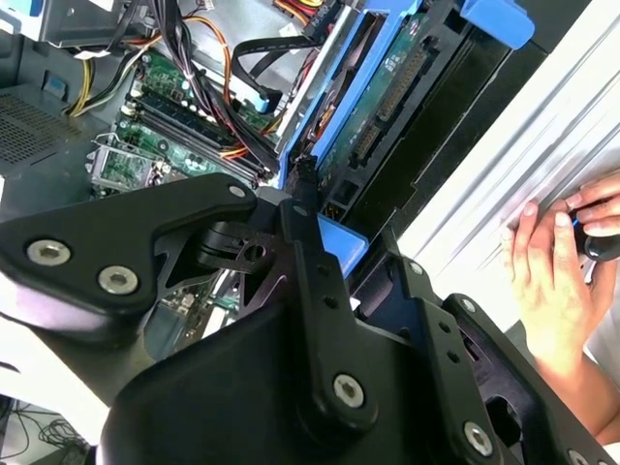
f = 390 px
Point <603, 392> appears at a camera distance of twenty inches.
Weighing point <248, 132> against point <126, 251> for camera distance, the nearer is point <126, 251>.
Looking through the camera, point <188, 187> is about four inches away.
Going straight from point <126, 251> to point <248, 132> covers ten inches.
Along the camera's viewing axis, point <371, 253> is five inches out.
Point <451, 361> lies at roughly three inches from the camera.
